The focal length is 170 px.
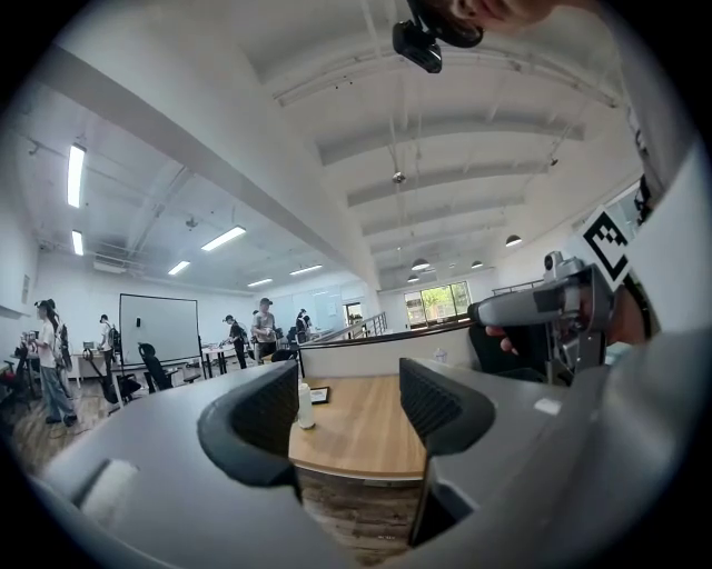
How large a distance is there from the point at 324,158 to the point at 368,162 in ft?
3.052

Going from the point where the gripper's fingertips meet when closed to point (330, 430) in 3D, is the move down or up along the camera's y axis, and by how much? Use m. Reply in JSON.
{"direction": "down", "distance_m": 0.572}

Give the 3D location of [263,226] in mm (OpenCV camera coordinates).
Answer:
(-2282, -1424, 3827)

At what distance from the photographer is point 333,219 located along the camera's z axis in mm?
2601

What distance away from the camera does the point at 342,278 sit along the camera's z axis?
6251mm

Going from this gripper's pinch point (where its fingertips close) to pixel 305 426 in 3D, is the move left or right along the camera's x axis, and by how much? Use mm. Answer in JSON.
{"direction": "left", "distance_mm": 216}

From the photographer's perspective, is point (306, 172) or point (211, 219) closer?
point (306, 172)

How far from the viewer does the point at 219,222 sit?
317.6 centimetres

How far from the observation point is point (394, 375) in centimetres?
108.8

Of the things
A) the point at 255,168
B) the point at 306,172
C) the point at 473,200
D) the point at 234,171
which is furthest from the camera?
the point at 473,200

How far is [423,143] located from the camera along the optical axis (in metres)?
2.423

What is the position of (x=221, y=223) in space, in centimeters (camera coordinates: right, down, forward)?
(-308.5, -137.5, 322.9)

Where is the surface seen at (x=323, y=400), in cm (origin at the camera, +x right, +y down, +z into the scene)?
(-17.0, 66.9, 82.3)

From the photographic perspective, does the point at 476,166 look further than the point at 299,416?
Yes

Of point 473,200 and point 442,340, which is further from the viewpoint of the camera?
point 473,200

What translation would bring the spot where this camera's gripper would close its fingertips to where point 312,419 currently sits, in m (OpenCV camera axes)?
(-0.189, 0.549, 0.491)

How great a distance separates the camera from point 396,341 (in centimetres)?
114.9

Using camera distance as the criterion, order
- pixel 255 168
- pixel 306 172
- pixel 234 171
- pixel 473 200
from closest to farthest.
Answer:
pixel 234 171 → pixel 255 168 → pixel 306 172 → pixel 473 200

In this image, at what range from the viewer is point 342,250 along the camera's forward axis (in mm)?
2781

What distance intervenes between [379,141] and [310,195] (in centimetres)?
149.7

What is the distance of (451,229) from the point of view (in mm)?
5611

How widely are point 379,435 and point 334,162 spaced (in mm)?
3129

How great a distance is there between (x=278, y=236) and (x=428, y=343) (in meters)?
4.636

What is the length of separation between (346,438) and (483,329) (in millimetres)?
1068

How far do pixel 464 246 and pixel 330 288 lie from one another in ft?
18.456

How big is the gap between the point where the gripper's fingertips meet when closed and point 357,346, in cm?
118.4

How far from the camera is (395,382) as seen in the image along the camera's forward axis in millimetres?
962
